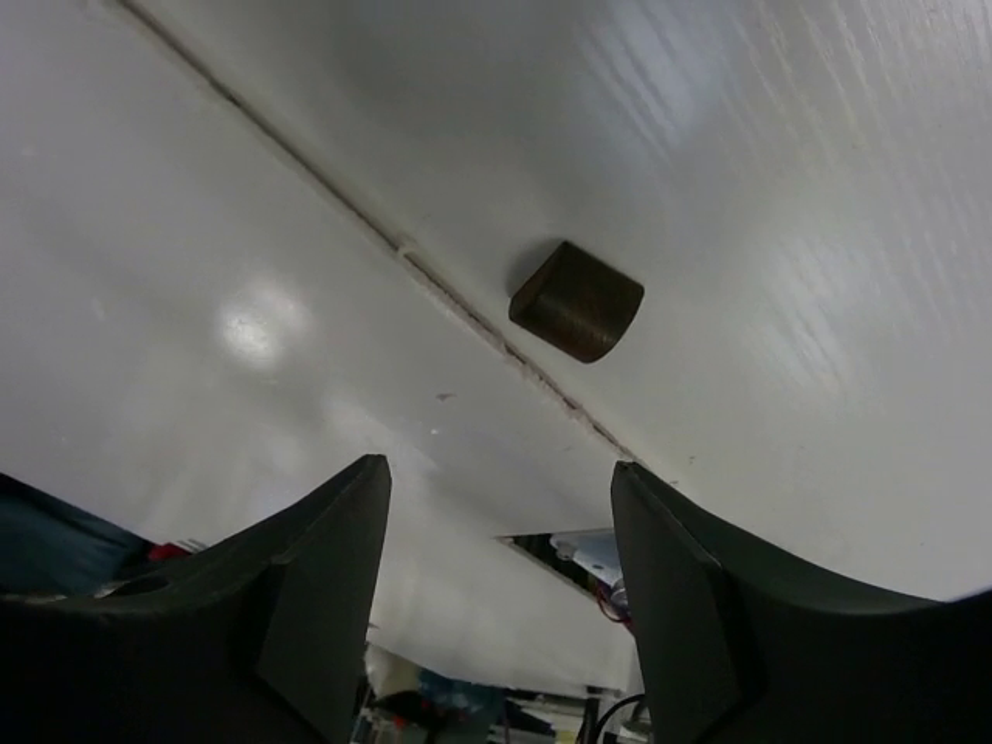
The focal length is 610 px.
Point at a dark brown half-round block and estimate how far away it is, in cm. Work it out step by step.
Position in the image: (577, 303)
Opposite edges: (532, 276), (624, 331)
Size in the image = √((624 - 532)² + (331 - 276)²) = 107 px
Real size ≈ 3.2 cm
Depth = focal length × real size / size in the image = 610 × 3.2 / 107 = 18.2 cm
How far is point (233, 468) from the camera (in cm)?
39.1
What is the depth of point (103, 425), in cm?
39.3
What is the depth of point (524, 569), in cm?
40.1
